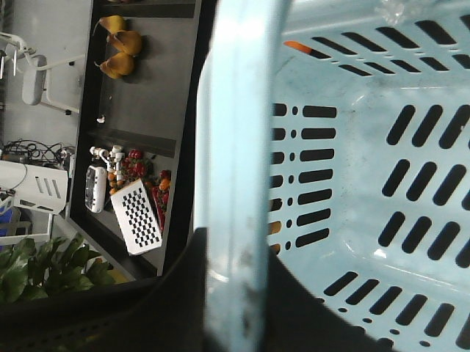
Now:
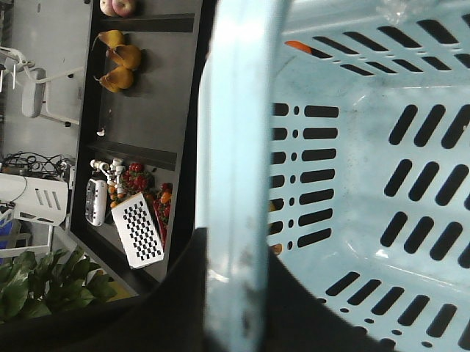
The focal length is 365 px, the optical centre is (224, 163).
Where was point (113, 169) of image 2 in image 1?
[113, 156]
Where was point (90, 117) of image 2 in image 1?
[90, 104]
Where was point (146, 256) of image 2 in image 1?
[144, 242]
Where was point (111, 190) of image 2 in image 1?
[110, 177]
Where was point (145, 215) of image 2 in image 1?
[143, 202]
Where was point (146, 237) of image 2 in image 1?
[145, 224]
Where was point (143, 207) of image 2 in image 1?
[142, 194]
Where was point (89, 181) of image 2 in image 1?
[89, 168]
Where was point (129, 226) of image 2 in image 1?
[128, 213]
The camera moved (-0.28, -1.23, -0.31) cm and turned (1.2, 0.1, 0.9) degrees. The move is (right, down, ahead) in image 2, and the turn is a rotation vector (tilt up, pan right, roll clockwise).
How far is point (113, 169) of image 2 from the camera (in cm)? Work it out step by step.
Same point in image 1: (113, 156)
Lens distortion: small
With the camera's turn undone = (113, 156) rotated by (-1.2, -0.1, -0.9) degrees = (112, 165)
Disparity in y = 165 − 169 = -4 px, too small to triangulate
Depth ≈ 126.4 cm
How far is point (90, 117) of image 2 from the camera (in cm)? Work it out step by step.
Same point in image 1: (90, 104)
Lens distortion: small
With the camera's turn undone = (90, 104) rotated by (-1.2, -0.1, -0.9) degrees = (89, 114)
Disparity in y = 114 − 117 = -3 px, too small to triangulate
Depth ≈ 140.8 cm
